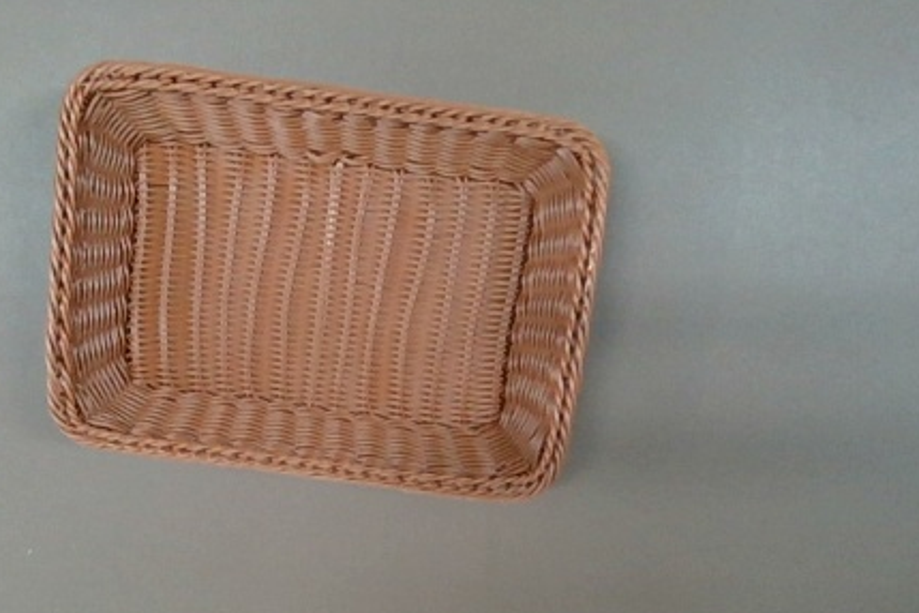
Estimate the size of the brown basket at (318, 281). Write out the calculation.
Real size ≈ 34.4 cm
Opposite edges: (55, 245), (588, 317)
Size in the image = √((588 - 55)² + (317 - 245)²) = 538 px
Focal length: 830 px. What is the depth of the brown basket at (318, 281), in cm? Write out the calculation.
Distance = focal length · real size / size in the image = 830 · 34.4 / 538 = 53.1 cm
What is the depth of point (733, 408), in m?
0.60
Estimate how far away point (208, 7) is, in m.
0.56
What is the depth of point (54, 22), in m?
0.56
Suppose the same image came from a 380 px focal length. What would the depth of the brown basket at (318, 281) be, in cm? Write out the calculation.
Distance = focal length · real size / size in the image = 380 · 34.4 / 538 = 24.3 cm
